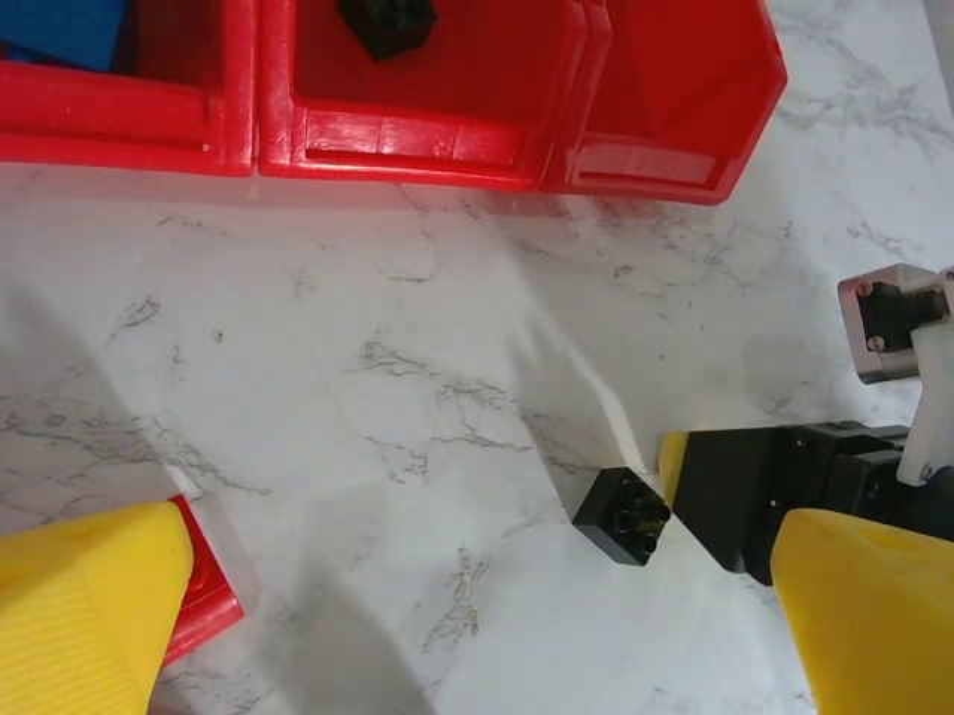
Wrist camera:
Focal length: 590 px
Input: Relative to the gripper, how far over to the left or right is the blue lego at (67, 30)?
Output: For the blue lego at (67, 30): 13.4 cm left.
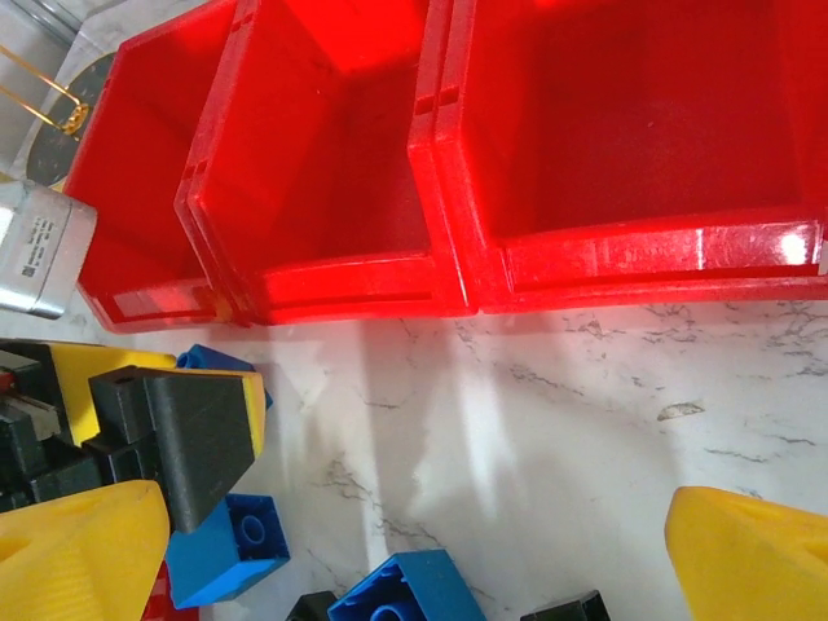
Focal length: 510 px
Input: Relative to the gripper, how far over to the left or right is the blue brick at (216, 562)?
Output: For the blue brick at (216, 562): 8.2 cm left.
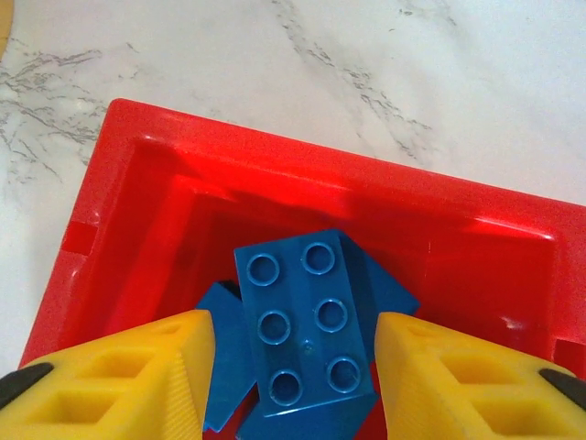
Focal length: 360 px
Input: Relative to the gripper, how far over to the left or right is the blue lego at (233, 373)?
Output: For the blue lego at (233, 373): 2.1 cm left.
